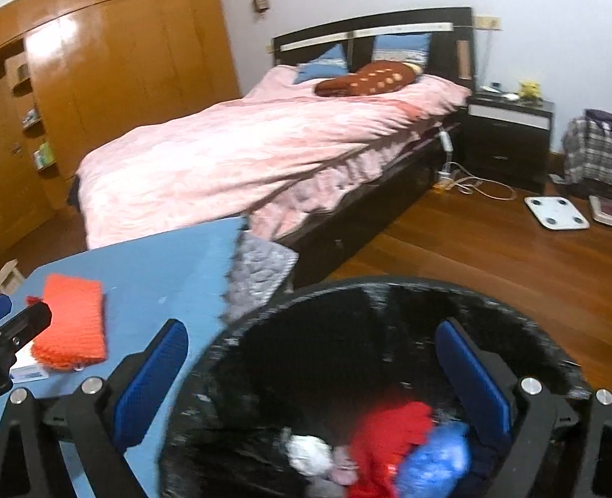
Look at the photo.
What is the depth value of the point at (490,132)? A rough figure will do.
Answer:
131 centimetres
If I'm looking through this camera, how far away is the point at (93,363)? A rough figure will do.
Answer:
29 centimetres
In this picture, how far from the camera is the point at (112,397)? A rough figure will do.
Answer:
7 centimetres
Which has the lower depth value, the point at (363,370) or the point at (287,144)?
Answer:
The point at (363,370)
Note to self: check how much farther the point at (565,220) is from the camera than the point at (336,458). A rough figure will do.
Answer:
75 centimetres
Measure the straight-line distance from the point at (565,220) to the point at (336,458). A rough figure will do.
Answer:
144 centimetres
